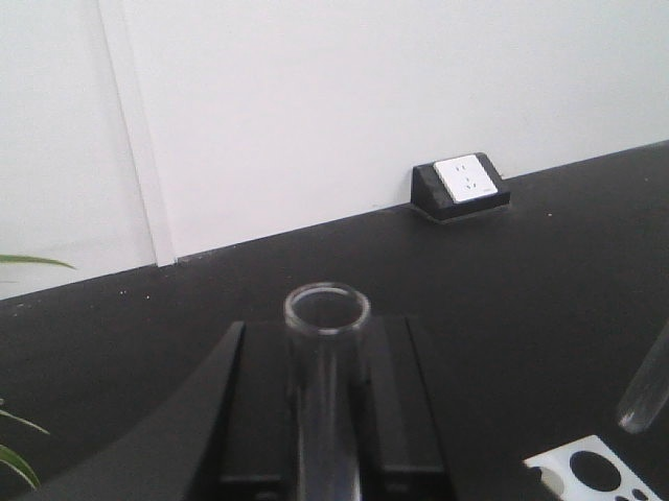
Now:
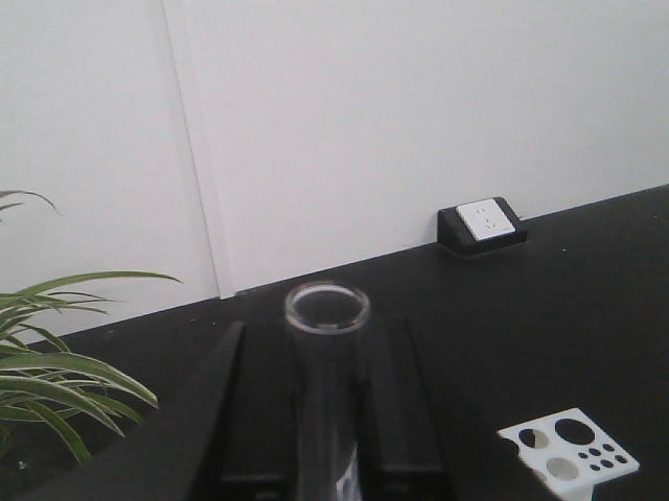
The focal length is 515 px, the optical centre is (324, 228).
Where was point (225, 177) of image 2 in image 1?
[160, 121]
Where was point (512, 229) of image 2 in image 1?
[494, 189]
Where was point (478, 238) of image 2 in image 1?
[456, 200]
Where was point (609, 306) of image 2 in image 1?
[604, 283]
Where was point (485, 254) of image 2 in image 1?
[464, 217]
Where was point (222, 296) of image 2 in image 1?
[159, 264]
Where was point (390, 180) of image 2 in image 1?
[361, 130]
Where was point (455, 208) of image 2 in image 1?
[432, 164]
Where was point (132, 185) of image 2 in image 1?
[38, 127]
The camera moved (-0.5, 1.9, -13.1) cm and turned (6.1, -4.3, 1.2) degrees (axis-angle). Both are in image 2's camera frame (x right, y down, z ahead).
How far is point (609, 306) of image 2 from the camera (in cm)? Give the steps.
In image 1: (604, 283)
Lens distortion: small
Corrected for the turn = (604, 283) rotated by (-6.1, 4.3, -1.2) degrees = (664, 336)
Shift in x = 664 − 609 = 55 px
Pixels from centre = 664 − 324 = 340 px
Depth = (focal length × move right − pixels from centre × move ahead) / shift = (515 × (-0.5) − 340 × (-13.1)) / 55 = (-257.5 − (-4454)) / 55 = 4196.5 / 55 = 76.3 cm
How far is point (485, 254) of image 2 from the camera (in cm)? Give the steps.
In image 1: (464, 217)
Lens distortion: small
Corrected for the turn = (464, 217) rotated by (-6.1, 4.3, -1.2) degrees = (507, 269)
Shift in x = 507 − 485 = 22 px
Pixels from centre = 507 − 324 = 183 px
Depth = (focal length × move right − pixels from centre × move ahead) / shift = (515 × (-0.5) − 183 × (-13.1)) / 22 = (-257.5 − (-2397.3)) / 22 = 2139.8 / 22 = 97.3 cm
